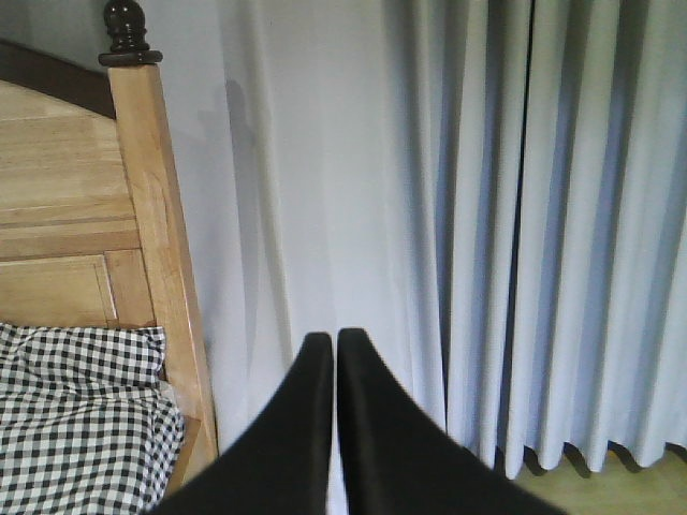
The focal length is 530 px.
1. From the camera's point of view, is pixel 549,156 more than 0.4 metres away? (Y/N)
Y.
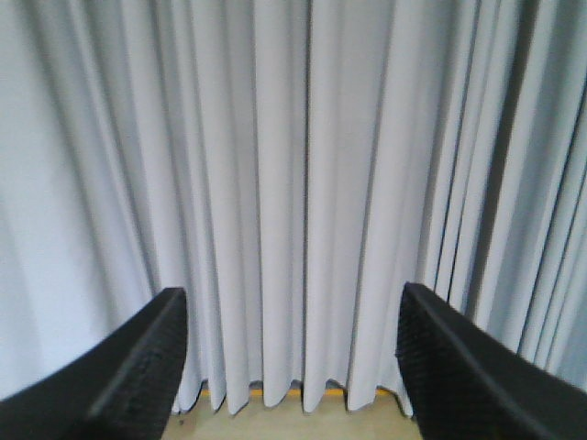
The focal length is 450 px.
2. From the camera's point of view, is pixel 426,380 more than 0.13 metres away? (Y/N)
N.
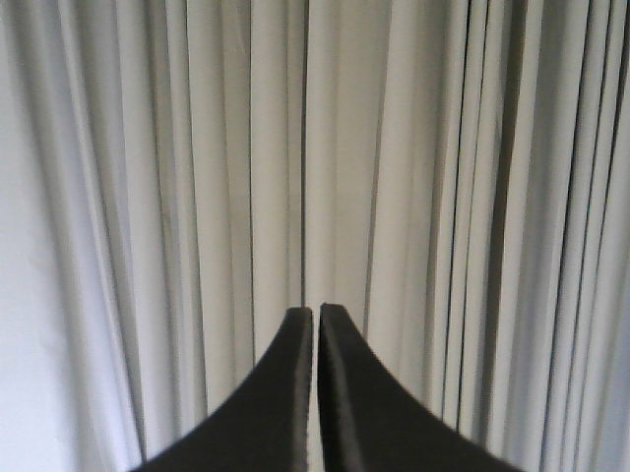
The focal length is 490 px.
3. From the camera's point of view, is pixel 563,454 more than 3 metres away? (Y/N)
N.
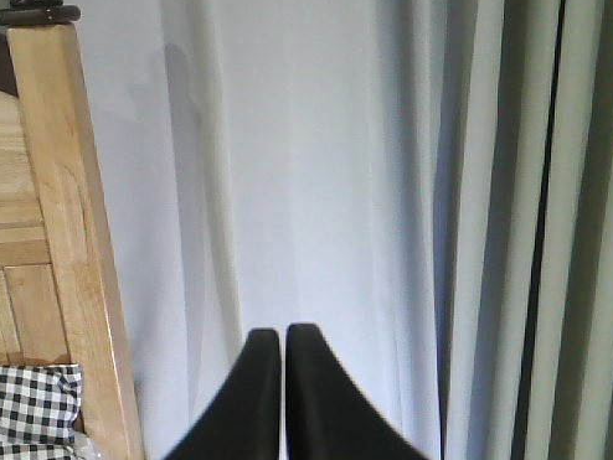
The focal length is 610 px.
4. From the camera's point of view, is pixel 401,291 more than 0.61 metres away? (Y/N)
Y.
